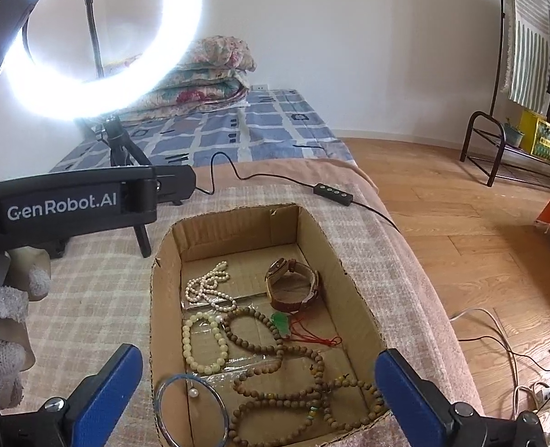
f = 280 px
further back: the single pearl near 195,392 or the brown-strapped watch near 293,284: the brown-strapped watch
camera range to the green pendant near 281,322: 270 millimeters
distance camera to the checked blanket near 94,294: 309 millimeters
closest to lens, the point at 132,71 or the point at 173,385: the point at 173,385
